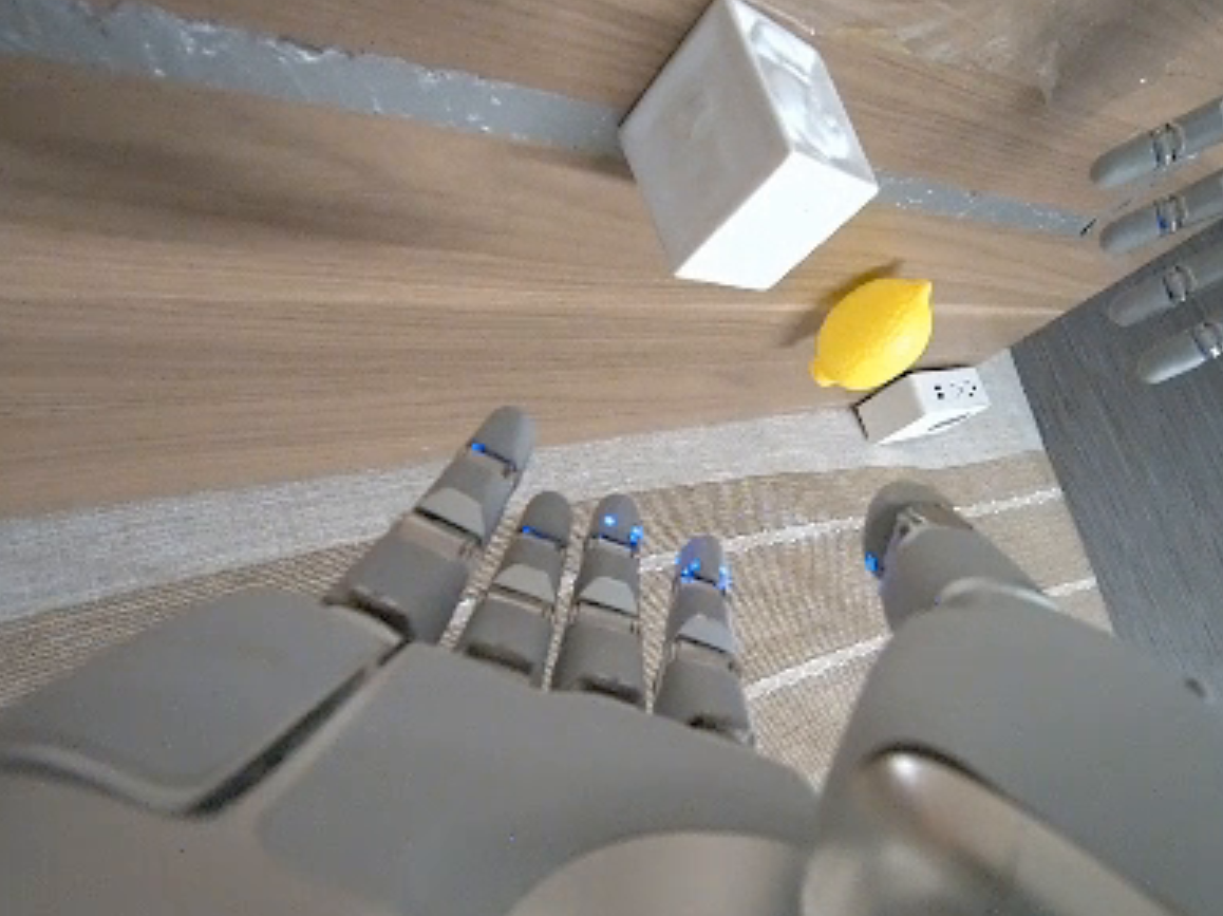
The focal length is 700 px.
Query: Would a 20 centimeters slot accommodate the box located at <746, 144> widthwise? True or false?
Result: True
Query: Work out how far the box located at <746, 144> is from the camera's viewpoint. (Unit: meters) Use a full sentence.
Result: The distance from the camera to the box located at <746, 144> is 0.206 meters.
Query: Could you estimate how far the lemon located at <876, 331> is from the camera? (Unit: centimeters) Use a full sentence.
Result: Along the camera's viewing axis, the lemon located at <876, 331> is 43.2 centimeters out.
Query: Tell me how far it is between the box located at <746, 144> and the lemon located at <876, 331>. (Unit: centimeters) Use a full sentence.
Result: The distance of the box located at <746, 144> from the lemon located at <876, 331> is about 25.1 centimeters.
